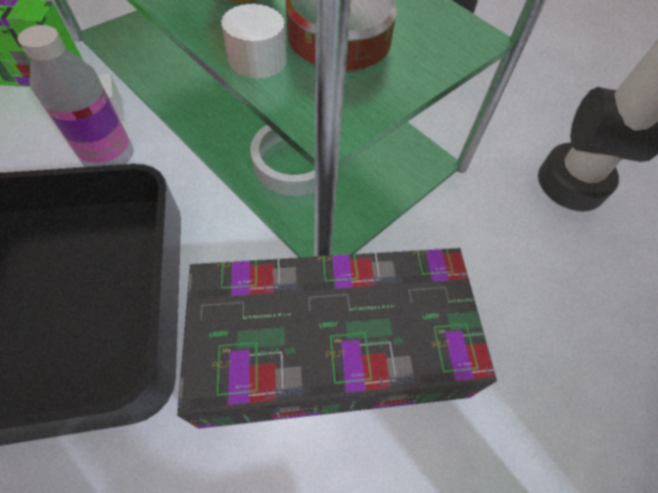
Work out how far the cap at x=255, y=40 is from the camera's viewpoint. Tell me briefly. The depth of the cap at x=255, y=40 is 301 mm.
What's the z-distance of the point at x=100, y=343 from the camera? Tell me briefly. The estimated depth of the point at x=100, y=343 from the camera is 390 mm.
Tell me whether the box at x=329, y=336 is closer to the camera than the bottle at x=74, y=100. yes
